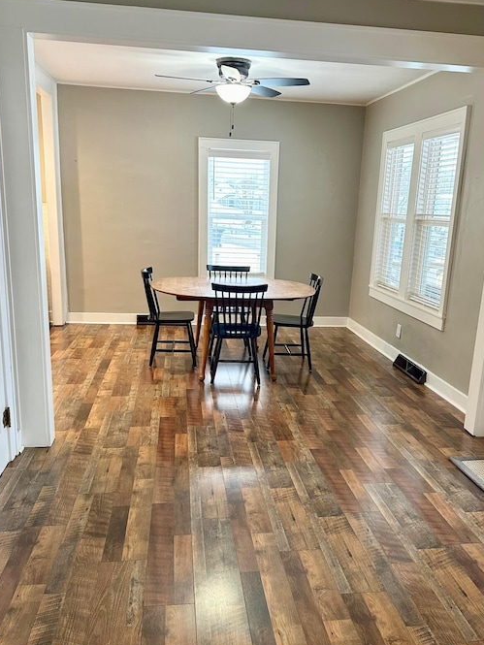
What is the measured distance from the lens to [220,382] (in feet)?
15.3

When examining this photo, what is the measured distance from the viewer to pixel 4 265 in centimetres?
300

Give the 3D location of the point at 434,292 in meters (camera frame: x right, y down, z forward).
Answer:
(1.70, -0.26, 4.71)

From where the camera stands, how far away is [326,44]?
3014 mm

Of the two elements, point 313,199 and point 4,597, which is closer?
point 4,597

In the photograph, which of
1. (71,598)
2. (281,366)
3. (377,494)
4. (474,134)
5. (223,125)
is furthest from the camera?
(223,125)

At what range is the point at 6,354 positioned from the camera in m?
3.05

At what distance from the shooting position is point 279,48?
3000 millimetres

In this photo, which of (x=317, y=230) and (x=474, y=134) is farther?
(x=317, y=230)

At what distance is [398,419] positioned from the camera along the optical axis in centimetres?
393

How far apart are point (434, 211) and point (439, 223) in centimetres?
17

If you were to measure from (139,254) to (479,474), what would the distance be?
4.59 meters

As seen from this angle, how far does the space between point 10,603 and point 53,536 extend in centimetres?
43

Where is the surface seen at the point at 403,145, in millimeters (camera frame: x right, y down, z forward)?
(1593, -1741, 5344)

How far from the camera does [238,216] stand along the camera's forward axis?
21.3ft

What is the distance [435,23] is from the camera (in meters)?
3.06

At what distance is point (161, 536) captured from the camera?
2459 mm

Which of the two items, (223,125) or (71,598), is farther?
(223,125)

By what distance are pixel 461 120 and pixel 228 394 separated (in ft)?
9.26

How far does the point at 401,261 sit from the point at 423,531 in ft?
11.0

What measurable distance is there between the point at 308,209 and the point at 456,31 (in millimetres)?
3517

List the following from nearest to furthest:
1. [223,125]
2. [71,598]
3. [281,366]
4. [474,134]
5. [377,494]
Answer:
[71,598] → [377,494] → [474,134] → [281,366] → [223,125]

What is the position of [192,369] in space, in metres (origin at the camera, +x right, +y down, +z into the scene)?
(-0.45, 0.43, 4.98)
